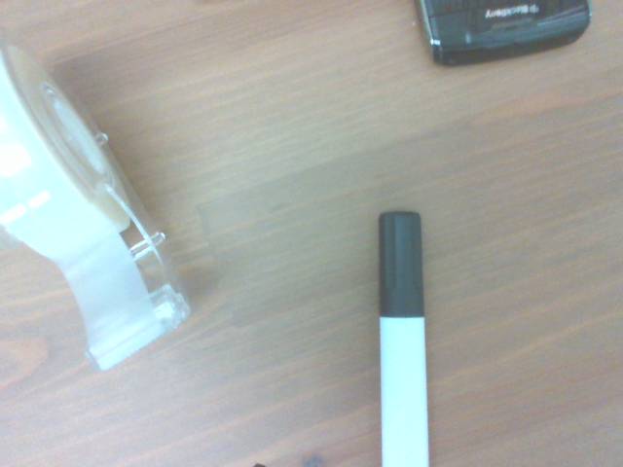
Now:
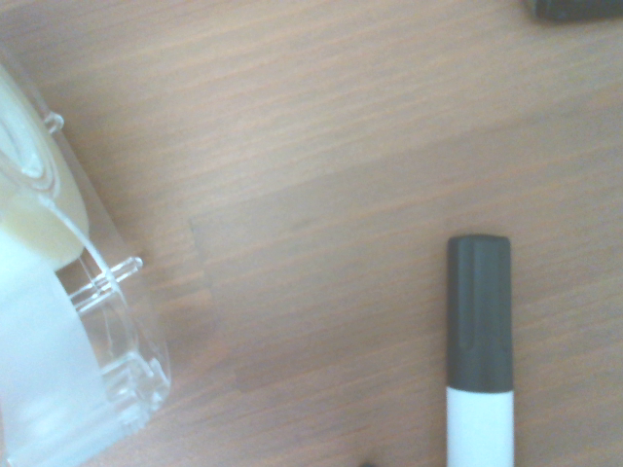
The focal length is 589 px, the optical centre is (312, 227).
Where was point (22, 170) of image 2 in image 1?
[95, 168]
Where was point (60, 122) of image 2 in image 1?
[106, 138]
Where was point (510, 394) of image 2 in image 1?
[422, 319]
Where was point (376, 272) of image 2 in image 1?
[330, 241]
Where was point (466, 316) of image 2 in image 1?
[391, 266]
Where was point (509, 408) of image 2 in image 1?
[422, 328]
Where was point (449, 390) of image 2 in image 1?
[381, 318]
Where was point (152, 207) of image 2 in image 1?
[171, 198]
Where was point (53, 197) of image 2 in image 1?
[112, 186]
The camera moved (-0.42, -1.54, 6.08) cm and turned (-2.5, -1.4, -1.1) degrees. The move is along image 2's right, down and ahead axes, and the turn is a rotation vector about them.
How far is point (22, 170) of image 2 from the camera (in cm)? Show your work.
In image 1: (95, 168)
Lens distortion: small
Without the rotation = (95, 168) rotated by (2.5, 1.4, 1.1) degrees = (111, 139)
Parallax in x = 111 − 22 = 89 px
Pixels from centre = 111 − 312 = -201 px
Depth = (focal length × move right − pixels from centre × move ahead) / parallax = (589 × (-0.42) − (-201) × 6.08) / 89 = (-247.38 − (-1222.08)) / 89 = 974.7 / 89 = 11.0 cm
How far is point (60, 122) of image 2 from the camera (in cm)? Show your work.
In image 1: (106, 138)
Lens distortion: small
Without the rotation = (106, 138) rotated by (2.5, 1.4, 1.1) degrees = (122, 109)
Parallax in x = 122 − 60 = 62 px
Pixels from centre = 122 − 312 = -190 px
Depth = (focal length × move right − pixels from centre × move ahead) / parallax = (589 × (-0.42) − (-190) × 6.08) / 62 = (-247.38 − (-1155.2)) / 62 = 907.82 / 62 = 14.6 cm
